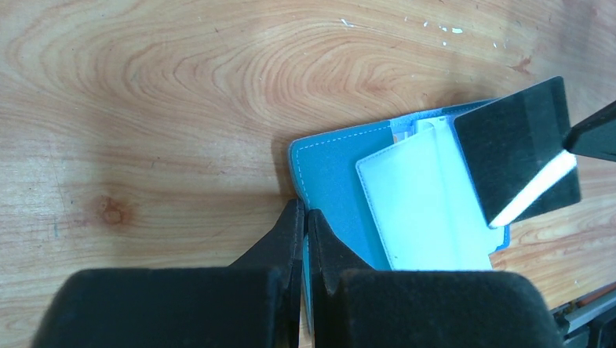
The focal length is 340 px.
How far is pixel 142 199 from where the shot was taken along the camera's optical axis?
4.80 inches

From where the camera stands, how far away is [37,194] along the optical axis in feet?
0.349

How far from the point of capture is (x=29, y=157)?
10.4cm

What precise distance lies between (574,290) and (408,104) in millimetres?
298

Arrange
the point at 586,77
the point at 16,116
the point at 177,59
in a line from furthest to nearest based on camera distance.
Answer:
the point at 586,77, the point at 177,59, the point at 16,116

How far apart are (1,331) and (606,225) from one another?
0.474m

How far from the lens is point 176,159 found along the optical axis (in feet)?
0.413

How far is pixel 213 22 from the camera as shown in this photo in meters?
0.126

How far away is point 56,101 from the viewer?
0.346 ft

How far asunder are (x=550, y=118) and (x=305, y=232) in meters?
0.147

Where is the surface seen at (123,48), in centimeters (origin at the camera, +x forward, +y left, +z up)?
(11.3, 6.2, 4.2)

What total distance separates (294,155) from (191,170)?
0.043 m

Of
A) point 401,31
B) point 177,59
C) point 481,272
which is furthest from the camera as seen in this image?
point 401,31

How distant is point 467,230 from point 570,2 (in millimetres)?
205

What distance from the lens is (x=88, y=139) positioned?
0.365 feet

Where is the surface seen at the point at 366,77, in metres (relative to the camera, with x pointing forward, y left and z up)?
(0.165, -0.028, 0.047)

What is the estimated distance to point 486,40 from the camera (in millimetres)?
208

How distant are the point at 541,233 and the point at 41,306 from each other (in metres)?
0.326

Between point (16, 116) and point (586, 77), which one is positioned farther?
point (586, 77)

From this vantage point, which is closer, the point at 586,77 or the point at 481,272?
the point at 481,272

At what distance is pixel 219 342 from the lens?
0.099 ft

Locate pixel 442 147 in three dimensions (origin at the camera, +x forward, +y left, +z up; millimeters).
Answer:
(180, -72, 14)
